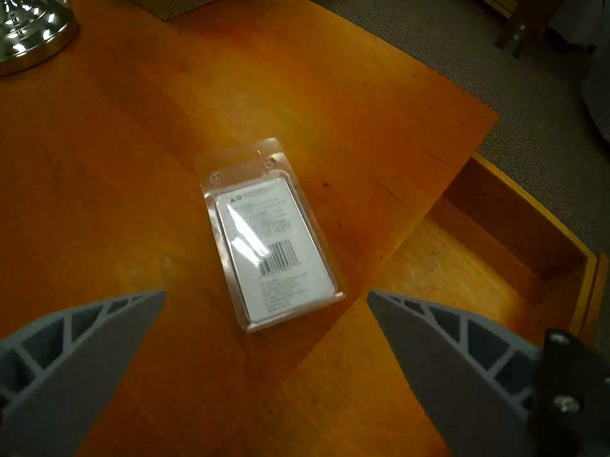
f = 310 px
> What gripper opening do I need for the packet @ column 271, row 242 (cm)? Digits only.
7.4
